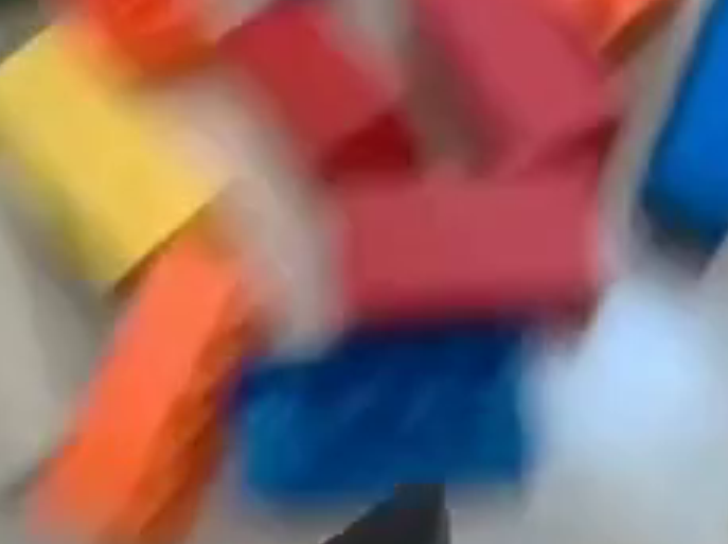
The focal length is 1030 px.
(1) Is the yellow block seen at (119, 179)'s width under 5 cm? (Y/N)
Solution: Y
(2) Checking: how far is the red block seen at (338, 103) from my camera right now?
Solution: ~24.0 cm
